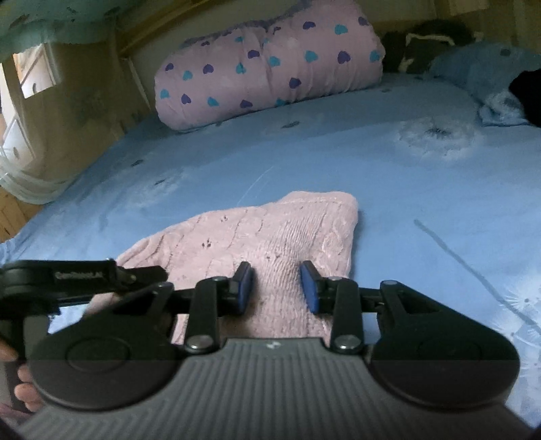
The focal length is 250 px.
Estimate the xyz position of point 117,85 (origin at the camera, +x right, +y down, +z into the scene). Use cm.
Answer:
(-98.3, -77.1, 121.3)

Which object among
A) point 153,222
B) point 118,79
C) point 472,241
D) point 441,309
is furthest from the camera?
point 118,79

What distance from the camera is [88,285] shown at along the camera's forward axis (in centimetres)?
11.3

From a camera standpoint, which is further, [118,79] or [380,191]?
[118,79]

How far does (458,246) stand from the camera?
0.581ft

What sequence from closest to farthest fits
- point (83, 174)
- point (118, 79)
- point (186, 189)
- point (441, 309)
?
point (441, 309) → point (186, 189) → point (83, 174) → point (118, 79)

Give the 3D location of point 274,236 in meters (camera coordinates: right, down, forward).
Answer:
(0.000, 0.020, 0.180)

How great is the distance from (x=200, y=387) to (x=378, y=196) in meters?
0.27

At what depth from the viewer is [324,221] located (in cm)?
19.3

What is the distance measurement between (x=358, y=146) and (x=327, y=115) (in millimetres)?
273

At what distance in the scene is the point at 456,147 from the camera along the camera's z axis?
300mm

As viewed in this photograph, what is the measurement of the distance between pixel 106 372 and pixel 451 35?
1.32 meters

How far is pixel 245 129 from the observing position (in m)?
0.72

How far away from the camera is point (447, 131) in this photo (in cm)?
34.9

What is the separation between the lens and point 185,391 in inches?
1.53

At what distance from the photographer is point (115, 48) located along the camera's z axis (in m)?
1.13

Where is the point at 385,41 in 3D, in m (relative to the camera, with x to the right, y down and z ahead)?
(0.539, -0.807, 0.930)

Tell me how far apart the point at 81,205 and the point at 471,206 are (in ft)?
3.16

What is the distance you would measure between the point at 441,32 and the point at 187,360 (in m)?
1.31

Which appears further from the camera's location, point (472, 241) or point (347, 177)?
point (347, 177)

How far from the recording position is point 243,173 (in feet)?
1.45

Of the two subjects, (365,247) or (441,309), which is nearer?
(441,309)

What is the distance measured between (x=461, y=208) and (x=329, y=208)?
0.492ft
